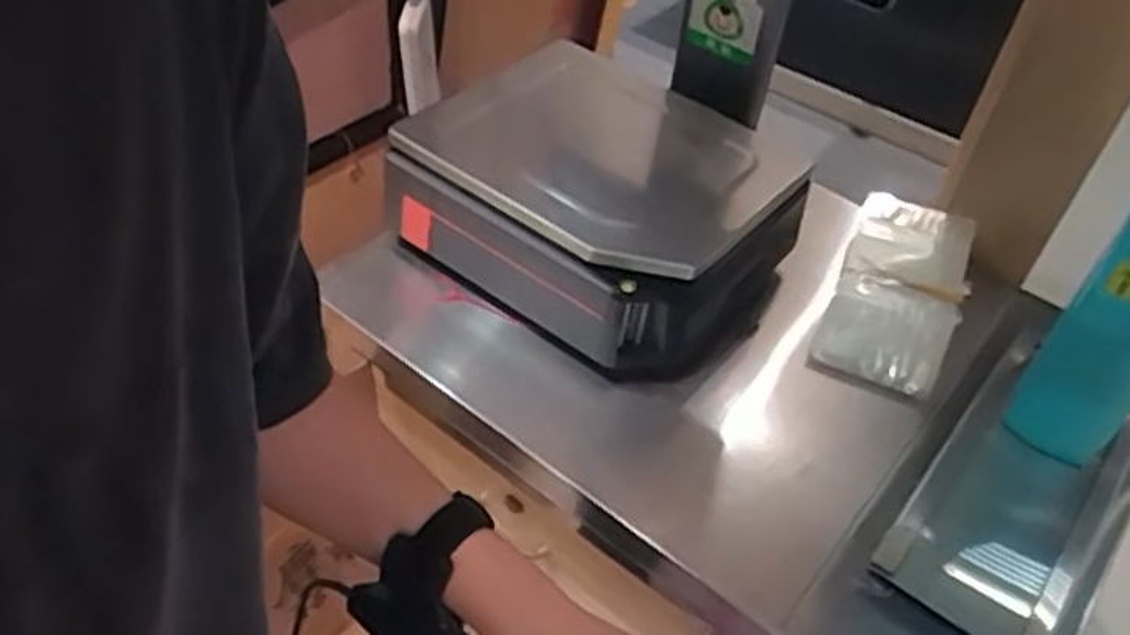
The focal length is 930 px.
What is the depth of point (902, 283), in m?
1.072
